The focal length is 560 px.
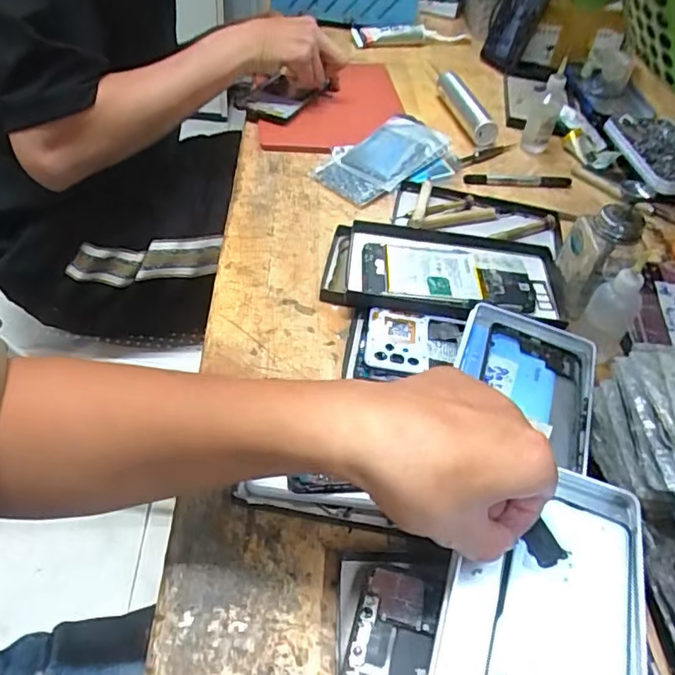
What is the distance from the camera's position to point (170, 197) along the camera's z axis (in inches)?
25.59

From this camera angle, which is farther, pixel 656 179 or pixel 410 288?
pixel 656 179

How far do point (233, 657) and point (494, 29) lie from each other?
32.61 inches

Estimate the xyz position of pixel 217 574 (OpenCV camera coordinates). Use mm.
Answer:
(-71, 141, 330)

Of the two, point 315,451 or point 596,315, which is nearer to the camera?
point 315,451

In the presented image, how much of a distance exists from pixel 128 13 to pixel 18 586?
916 mm

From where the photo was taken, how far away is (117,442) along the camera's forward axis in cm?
27.1

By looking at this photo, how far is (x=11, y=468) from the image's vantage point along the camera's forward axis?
0.283m

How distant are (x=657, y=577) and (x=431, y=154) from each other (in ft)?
1.500

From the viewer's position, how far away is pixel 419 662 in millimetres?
291

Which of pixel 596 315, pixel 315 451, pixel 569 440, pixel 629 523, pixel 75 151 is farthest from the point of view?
pixel 75 151

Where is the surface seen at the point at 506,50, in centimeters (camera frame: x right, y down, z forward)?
(23.4, -39.9, 77.2)

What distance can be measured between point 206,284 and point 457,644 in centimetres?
53.8

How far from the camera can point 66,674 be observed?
391 millimetres

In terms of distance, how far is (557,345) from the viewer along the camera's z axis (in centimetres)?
43.3

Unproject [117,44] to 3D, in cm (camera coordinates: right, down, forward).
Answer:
(-26.8, -35.7, 67.7)

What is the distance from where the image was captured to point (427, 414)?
9.99 inches

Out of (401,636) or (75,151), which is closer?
(401,636)

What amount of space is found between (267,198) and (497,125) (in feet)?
0.973

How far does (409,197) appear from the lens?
0.580m

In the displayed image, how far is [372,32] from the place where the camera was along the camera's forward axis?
0.811 m

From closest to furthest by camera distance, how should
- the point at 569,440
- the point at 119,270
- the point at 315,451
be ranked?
1. the point at 315,451
2. the point at 569,440
3. the point at 119,270

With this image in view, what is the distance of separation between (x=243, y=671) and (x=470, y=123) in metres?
0.623
